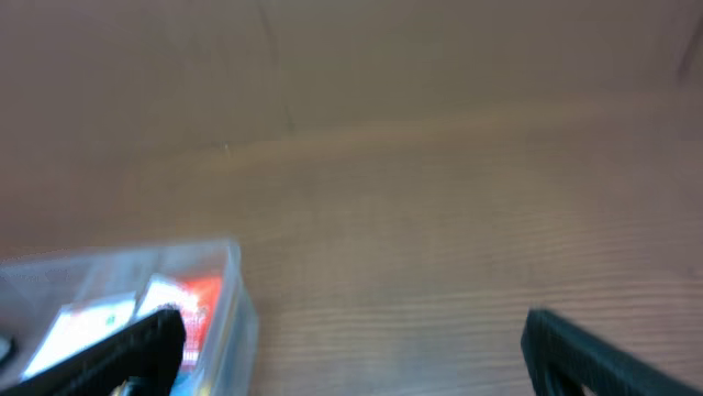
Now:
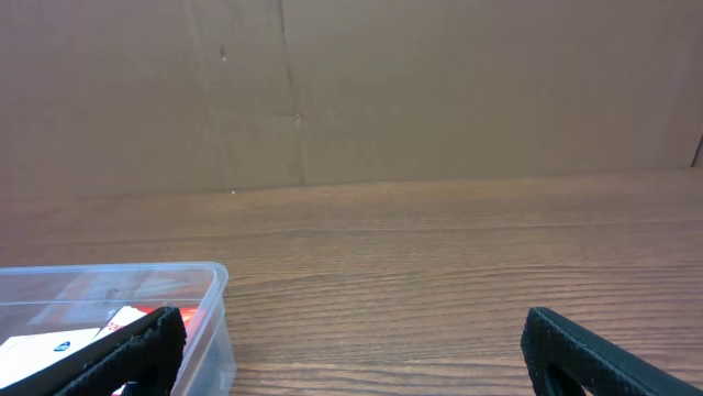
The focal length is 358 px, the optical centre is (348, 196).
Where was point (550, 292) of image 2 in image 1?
[529, 229]
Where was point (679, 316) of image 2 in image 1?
[638, 242]
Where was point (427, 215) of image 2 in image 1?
[418, 159]
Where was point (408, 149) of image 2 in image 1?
[396, 92]
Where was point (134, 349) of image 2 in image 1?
on the gripper
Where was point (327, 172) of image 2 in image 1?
[319, 121]
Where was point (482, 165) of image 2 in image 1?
[470, 102]
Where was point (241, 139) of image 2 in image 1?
[228, 96]
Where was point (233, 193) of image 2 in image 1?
[229, 150]
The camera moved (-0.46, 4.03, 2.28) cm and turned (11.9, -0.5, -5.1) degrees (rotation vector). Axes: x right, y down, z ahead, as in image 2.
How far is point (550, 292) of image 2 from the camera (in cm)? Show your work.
Match in image 1: (529, 229)
Lens distortion: small
Without the rotation = (529, 229) rotated by (-11.9, 0.5, 5.1) degrees = (534, 324)
Shift in y = 324 - 292 = 32 px
Pixels from centre = 324 - 196 = 128 px
Depth = (focal length * move down - pixels from centre * move ahead) / shift = (358 * 4.03 - 128 * 2.28) / 32 = (1442.74 - 291.84) / 32 = 1150.9 / 32 = 36.0 cm
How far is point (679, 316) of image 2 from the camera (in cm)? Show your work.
Match in image 1: (638, 242)
Lens distortion: small
Without the rotation = (638, 242) rotated by (-11.9, 0.5, 5.1) degrees = (651, 350)
Shift in y = 350 - 316 = 34 px
Pixels from centre = 350 - 196 = 154 px
Depth = (focal length * move down - pixels from centre * move ahead) / shift = (358 * 4.03 - 154 * 2.28) / 34 = (1442.74 - 351.12) / 34 = 1091.62 / 34 = 32.1 cm
